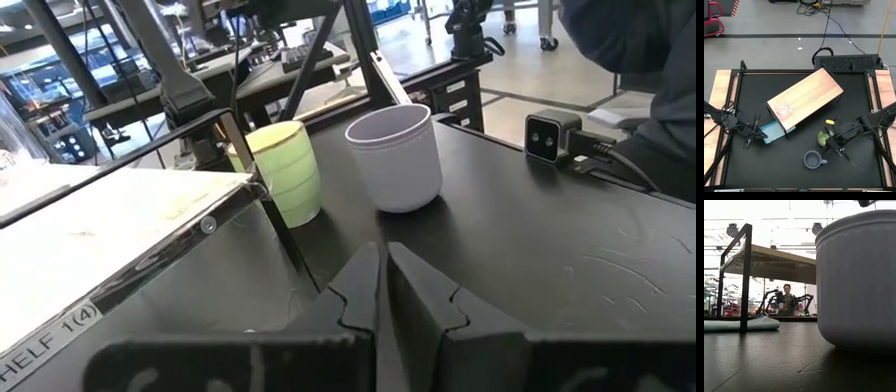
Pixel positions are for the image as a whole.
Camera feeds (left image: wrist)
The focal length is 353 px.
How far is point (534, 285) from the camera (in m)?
0.242
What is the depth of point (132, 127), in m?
1.159
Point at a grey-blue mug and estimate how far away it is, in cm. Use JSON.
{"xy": [397, 158], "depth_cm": 32.4}
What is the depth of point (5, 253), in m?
0.170
